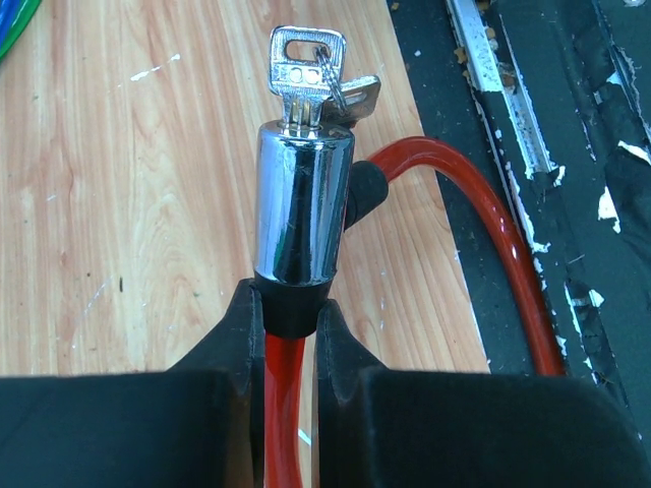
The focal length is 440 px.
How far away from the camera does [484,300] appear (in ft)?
0.743

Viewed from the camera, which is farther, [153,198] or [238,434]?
[153,198]

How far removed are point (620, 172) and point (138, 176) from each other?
0.925ft

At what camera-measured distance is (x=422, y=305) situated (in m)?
0.231

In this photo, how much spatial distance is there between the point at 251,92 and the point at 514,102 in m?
0.156

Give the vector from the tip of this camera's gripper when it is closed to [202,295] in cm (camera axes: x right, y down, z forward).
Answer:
(-6.7, 1.2, 11.9)

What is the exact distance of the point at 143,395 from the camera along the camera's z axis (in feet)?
0.109

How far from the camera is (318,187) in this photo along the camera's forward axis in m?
0.107

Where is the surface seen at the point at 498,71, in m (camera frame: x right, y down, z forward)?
(0.093, -0.092, 0.241)

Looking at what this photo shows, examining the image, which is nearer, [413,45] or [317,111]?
[317,111]

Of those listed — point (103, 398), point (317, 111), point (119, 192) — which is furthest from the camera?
point (119, 192)

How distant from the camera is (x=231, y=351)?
9.3 centimetres

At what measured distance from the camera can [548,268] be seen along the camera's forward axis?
21.8 cm

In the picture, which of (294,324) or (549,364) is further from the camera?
(549,364)

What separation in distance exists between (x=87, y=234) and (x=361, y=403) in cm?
31.7

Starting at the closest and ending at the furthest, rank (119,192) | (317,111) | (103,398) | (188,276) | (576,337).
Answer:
(103,398), (317,111), (576,337), (188,276), (119,192)

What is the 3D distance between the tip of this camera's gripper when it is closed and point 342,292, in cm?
9.7

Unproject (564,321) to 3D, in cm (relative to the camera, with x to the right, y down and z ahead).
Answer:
(11.2, 3.7, 21.3)

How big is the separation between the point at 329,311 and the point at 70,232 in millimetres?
264

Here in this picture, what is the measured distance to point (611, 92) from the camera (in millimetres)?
221

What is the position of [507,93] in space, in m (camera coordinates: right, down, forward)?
(0.096, -0.080, 0.238)

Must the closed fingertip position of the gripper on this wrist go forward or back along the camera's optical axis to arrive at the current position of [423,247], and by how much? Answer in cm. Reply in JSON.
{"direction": "forward", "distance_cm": 8.7}

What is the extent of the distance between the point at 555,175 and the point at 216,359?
20.1 centimetres

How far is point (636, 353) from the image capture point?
20.2cm

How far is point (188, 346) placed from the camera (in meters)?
0.265

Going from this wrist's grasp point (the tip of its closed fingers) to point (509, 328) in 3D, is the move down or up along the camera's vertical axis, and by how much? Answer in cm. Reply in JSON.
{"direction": "down", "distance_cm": 2.2}

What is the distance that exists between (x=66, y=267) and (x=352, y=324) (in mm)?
212
